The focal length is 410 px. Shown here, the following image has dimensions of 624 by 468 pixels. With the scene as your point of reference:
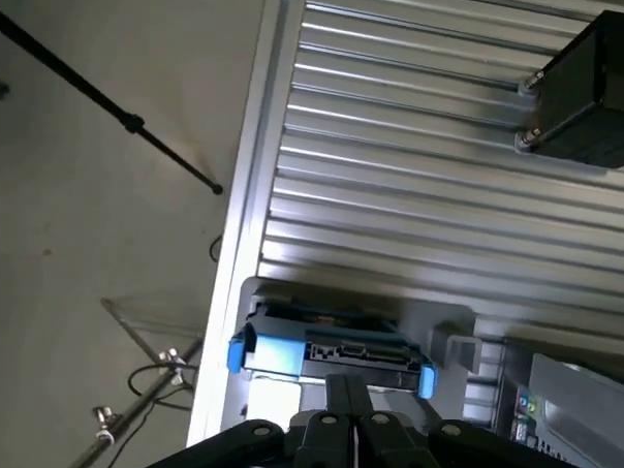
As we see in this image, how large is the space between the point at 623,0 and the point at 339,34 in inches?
11.28

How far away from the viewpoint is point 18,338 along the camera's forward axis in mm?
1185

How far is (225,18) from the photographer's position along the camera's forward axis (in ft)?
4.00

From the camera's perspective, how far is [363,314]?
0.34m

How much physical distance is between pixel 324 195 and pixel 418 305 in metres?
0.13

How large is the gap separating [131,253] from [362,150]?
1.01 m

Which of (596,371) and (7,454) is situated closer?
(596,371)

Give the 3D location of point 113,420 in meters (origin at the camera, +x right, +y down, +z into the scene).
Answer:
(-0.272, 0.256, 0.551)

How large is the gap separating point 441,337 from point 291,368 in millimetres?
181

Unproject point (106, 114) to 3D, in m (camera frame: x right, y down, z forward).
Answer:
(-0.615, -0.359, 1.213)

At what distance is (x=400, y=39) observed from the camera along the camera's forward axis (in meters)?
0.38

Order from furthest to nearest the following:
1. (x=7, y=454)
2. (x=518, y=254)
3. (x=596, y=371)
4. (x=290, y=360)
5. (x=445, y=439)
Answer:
(x=7, y=454) > (x=518, y=254) > (x=596, y=371) > (x=290, y=360) > (x=445, y=439)

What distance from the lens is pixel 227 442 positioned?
0.10 metres

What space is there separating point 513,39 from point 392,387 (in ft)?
1.14

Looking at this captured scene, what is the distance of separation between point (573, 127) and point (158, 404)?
124.6 cm

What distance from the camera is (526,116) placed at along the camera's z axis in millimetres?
380

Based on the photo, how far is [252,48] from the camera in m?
1.22

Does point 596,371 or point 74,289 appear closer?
point 596,371

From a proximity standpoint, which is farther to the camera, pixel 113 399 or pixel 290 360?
pixel 113 399

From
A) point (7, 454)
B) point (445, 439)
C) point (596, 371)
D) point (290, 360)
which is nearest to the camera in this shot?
point (445, 439)

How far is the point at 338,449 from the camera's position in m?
0.09

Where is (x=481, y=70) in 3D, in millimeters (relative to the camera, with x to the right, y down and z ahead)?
(161, -155, 381)

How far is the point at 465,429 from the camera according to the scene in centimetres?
10.2
